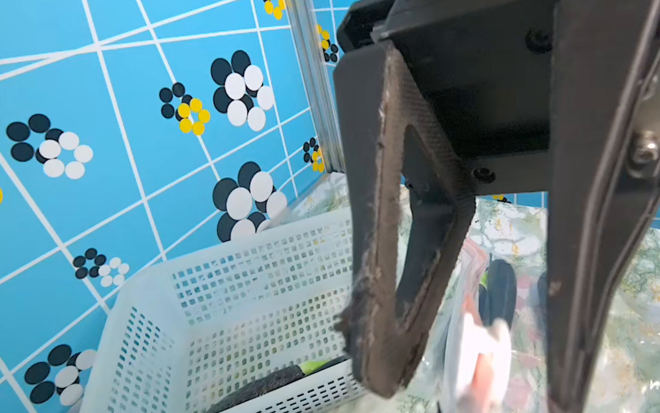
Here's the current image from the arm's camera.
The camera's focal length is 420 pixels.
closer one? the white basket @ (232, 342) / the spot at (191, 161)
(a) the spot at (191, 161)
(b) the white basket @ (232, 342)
b
